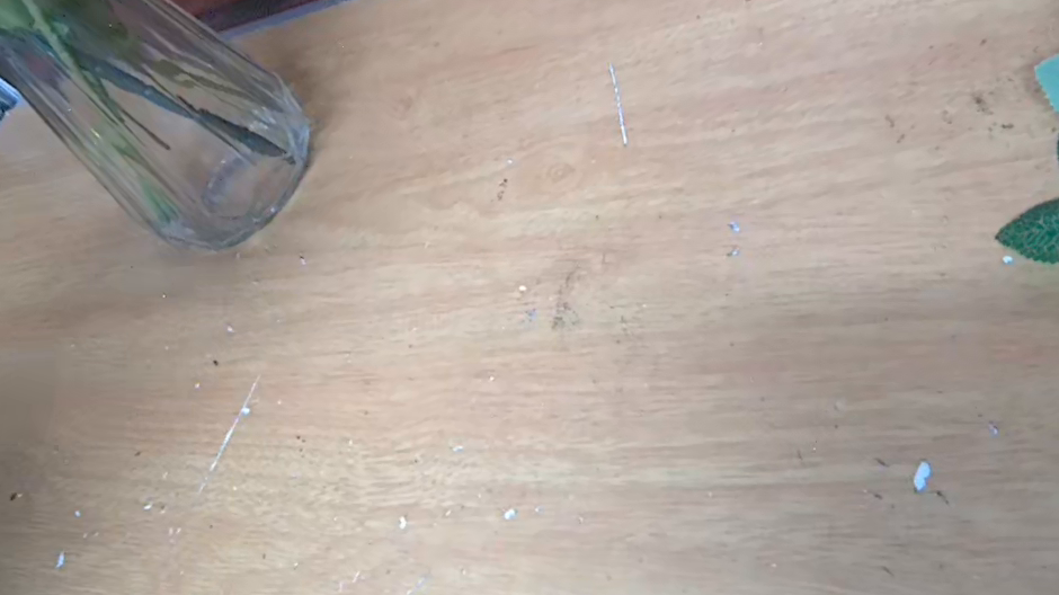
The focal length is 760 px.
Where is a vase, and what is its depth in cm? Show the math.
Position in the image: (180, 122)
Opposite edges: (57, 136), (172, 3)
Size in the image = √((172 − 57)² + (136 − 3)²) = 176 px
Real size ≈ 8.4 cm
Depth = focal length × real size / size in the image = 760 × 8.4 / 176 = 36.3 cm
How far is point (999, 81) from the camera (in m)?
0.284
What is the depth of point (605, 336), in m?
0.299
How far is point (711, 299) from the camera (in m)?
0.288
